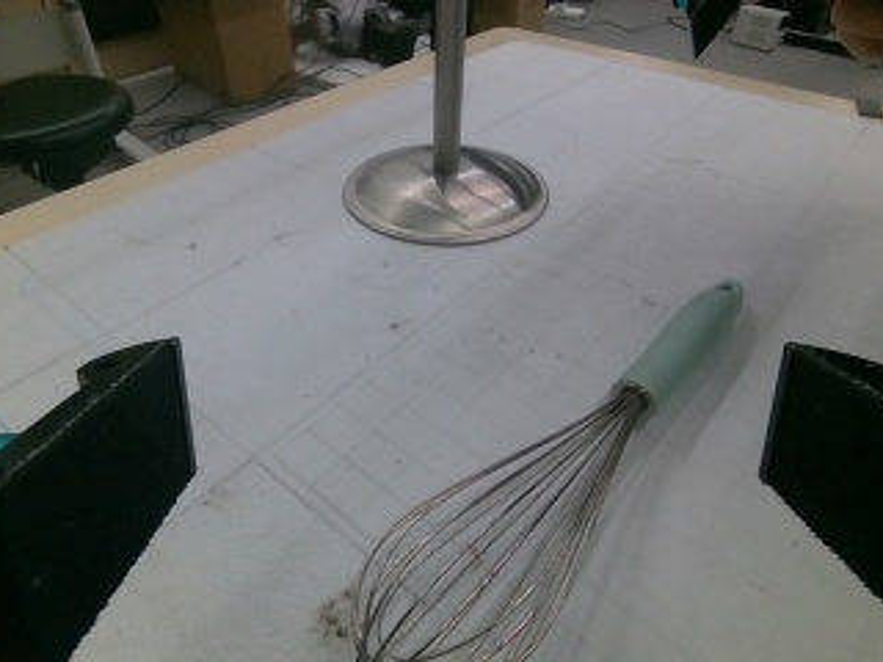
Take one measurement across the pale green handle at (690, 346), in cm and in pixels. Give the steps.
Actual size ≈ 2.2 cm
Opposite edges: (668, 327), (703, 358)
Size in pixels = √((703 − 668)² + (358 − 327)²) = 47 px
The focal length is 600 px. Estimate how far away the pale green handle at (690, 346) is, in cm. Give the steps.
Depth = focal length × actual size / size in pixels = 600 × 2.2 / 47 = 28.1 cm
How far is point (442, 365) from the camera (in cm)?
30.7
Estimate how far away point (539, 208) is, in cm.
41.7
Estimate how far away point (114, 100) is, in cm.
113.7
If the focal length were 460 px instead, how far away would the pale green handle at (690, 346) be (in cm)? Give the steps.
Depth = focal length × actual size / size in pixels = 460 × 2.2 / 47 = 21.5 cm
